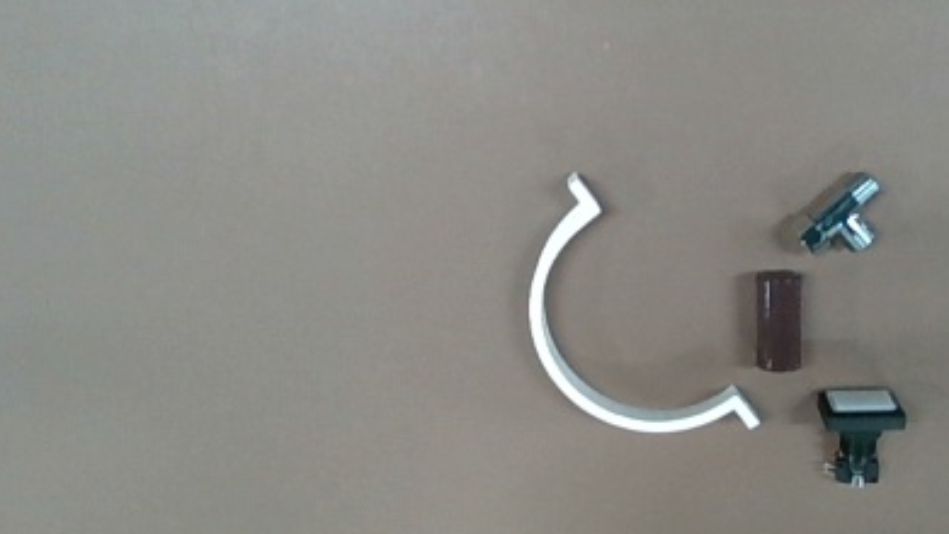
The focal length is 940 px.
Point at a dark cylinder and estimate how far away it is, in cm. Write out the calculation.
Pixel: (777, 287)
Edge pixels: (779, 270), (779, 370)
Size in pixels = 370 - 270 = 100 px
Actual size ≈ 6.4 cm
Distance = focal length · actual size / size in pixels = 940 · 6.4 / 100 = 60.2 cm
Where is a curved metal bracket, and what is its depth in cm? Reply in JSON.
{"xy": [729, 399], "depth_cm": 60.8}
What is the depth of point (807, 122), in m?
0.593
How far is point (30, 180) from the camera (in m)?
0.616
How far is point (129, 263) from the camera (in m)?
0.625
